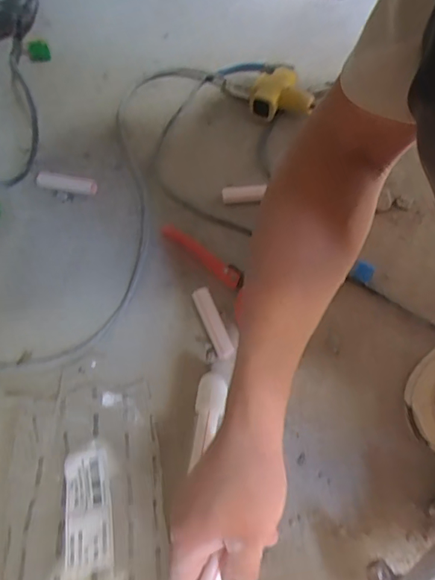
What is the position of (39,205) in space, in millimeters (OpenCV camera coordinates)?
(-249, -118, 643)

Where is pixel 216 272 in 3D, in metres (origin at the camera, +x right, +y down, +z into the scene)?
(-0.001, -0.022, 0.561)

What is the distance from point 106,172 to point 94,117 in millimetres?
115

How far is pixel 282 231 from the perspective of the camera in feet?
1.073

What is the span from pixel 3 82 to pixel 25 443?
2.055 feet

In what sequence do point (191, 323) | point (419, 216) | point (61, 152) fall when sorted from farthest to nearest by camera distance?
point (61, 152) → point (419, 216) → point (191, 323)

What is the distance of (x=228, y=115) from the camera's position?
0.705 meters

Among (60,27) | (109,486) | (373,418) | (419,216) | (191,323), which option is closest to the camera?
(109,486)

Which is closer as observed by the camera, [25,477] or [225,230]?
[25,477]

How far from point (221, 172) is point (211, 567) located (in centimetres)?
49.2

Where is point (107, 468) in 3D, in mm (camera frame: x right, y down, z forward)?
(-107, 174, 448)

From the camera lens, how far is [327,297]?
1.174 feet

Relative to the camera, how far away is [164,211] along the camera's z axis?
621 millimetres

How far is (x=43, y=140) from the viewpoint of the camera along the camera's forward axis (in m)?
0.669

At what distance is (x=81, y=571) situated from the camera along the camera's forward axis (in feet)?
1.317

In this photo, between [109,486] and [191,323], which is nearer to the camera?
[109,486]

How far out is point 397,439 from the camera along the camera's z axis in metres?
0.482

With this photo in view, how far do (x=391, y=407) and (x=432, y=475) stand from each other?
75 mm

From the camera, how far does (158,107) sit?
28.39 inches

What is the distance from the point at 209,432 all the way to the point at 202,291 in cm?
16.6

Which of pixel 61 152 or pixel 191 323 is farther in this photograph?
pixel 61 152

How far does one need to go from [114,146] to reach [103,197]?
105 mm

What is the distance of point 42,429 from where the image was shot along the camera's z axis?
46.3cm
